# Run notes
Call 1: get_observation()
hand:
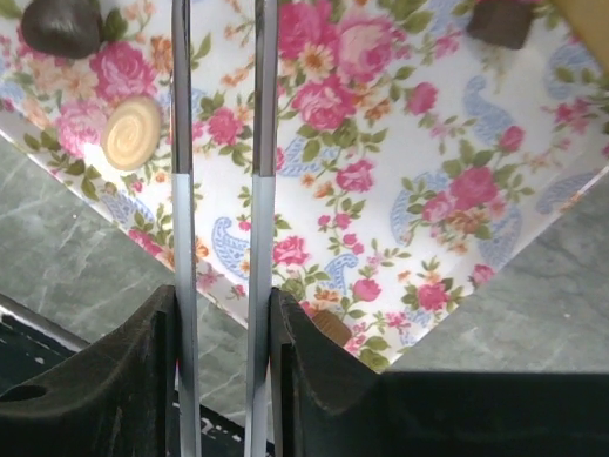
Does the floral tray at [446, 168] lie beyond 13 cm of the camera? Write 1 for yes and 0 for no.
1
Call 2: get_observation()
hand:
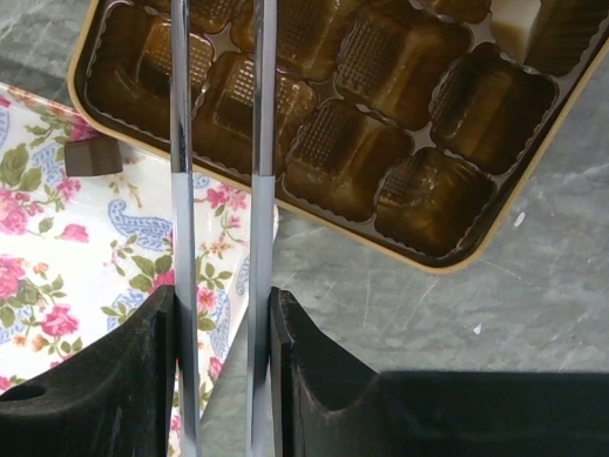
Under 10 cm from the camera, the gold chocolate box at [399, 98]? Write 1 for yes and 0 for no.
0
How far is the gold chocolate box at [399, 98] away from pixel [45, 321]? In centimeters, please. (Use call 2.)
21.3 cm.
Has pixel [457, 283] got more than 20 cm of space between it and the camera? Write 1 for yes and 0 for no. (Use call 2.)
1
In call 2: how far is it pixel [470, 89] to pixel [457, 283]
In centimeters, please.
10.9 cm.
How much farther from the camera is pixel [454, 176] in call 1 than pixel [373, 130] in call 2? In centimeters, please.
3.6 cm.
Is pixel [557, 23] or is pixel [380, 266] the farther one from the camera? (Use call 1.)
Pixel [380, 266].
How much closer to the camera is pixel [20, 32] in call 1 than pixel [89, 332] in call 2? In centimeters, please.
4.1 cm.
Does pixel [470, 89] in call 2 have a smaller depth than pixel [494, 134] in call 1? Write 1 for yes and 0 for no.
1
